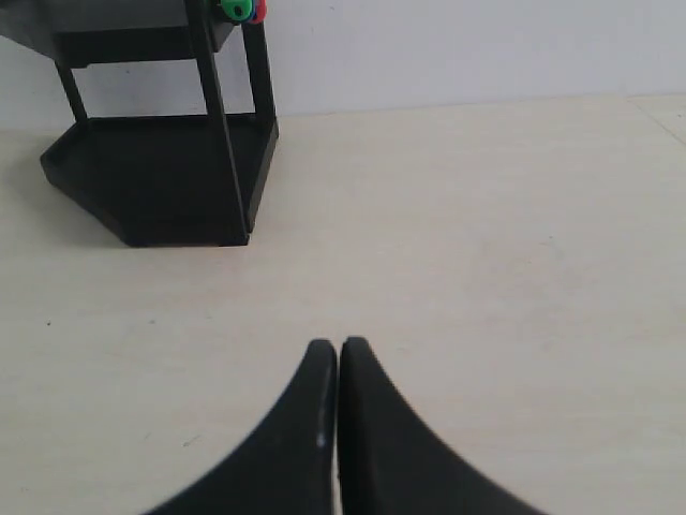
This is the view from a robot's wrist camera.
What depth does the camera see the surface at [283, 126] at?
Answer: about 65.9 cm
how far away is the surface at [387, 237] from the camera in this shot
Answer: about 45.5 cm
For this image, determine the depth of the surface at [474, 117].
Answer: about 64.8 cm
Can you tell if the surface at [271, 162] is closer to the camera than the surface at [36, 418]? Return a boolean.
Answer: false
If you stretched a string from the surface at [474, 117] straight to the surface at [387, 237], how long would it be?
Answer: about 27.1 cm
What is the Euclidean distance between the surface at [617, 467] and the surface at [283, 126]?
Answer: about 50.9 cm
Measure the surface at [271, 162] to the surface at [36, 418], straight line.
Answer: about 34.0 cm
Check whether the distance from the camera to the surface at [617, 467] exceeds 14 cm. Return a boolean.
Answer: true
